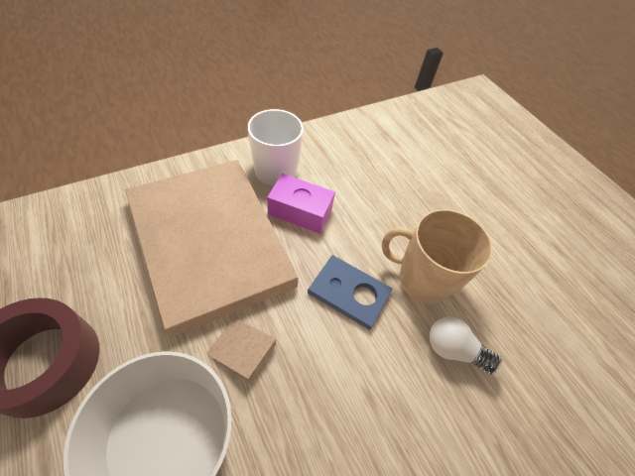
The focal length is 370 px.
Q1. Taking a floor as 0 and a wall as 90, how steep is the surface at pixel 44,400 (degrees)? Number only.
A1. 90

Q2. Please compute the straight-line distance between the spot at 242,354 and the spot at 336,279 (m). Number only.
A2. 0.150

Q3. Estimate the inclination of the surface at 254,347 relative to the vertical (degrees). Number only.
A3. 71

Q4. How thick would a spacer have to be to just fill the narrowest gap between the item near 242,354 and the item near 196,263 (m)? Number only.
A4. 0.006

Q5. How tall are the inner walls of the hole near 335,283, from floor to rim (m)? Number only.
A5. 0.005

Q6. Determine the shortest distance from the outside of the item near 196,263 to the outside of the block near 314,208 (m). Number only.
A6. 0.009

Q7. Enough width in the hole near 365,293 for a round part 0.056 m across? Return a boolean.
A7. False

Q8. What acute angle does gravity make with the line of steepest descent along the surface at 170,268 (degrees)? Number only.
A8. 90

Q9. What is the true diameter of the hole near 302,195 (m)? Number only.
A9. 0.025

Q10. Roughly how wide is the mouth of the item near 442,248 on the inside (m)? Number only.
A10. 0.084

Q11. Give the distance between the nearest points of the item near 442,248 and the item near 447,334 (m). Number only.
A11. 0.025

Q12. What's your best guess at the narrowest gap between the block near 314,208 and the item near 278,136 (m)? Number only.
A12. 0.007

